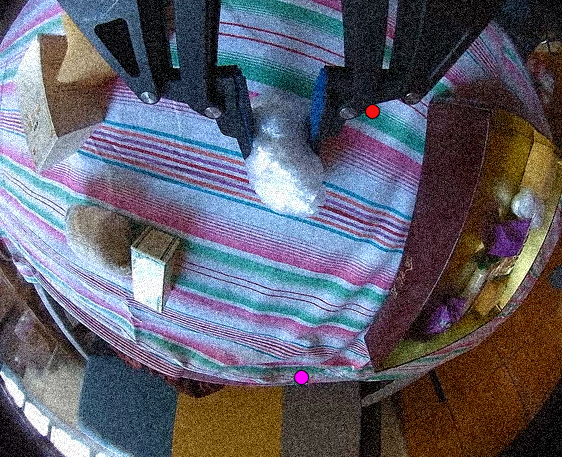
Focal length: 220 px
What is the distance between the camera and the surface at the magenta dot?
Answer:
approx. 10.0 inches
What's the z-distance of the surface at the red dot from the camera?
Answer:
approx. 4.5 inches
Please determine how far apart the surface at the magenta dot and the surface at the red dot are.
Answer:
approx. 13.5 inches
